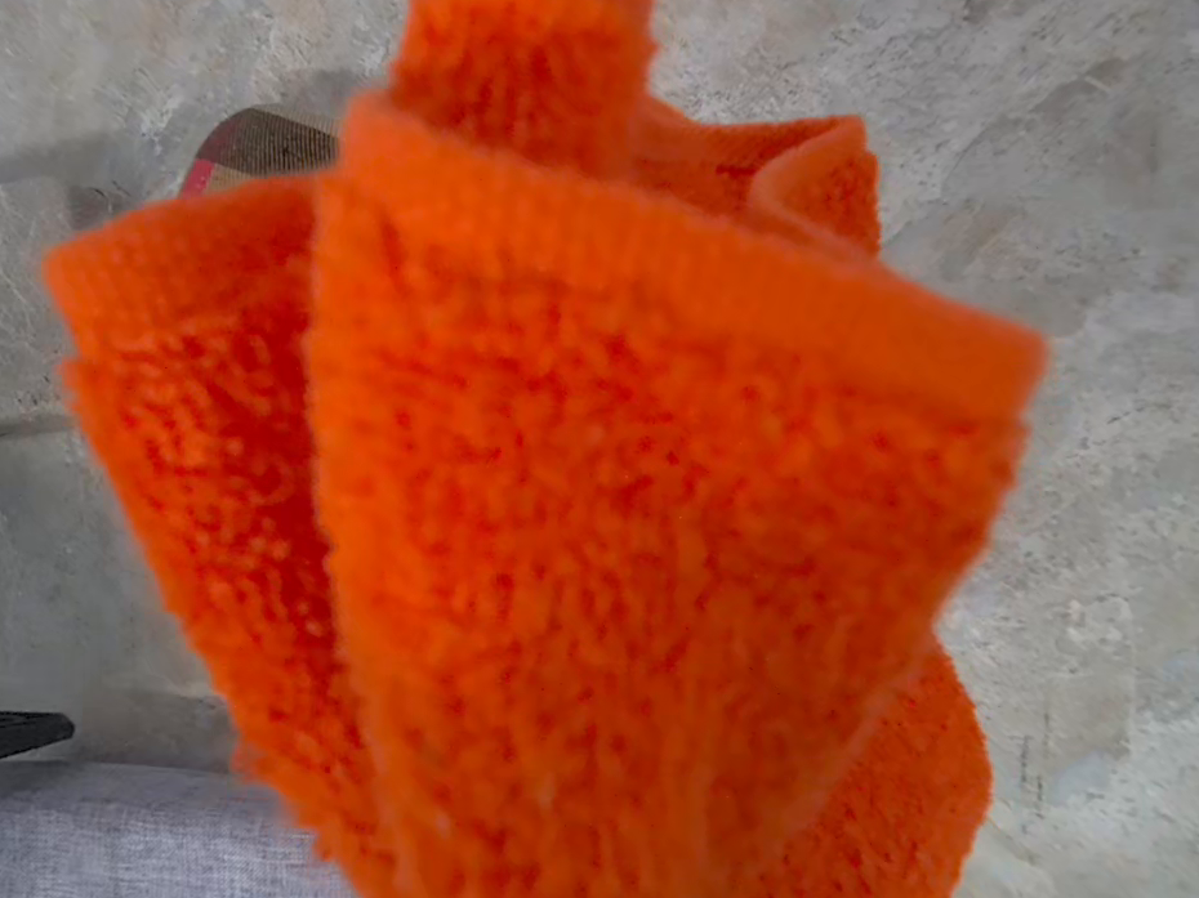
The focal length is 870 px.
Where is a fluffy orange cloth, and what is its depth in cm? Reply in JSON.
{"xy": [549, 446], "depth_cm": 6.4}
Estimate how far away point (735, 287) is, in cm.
6.4
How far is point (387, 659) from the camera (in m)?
0.066
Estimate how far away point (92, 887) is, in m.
0.257
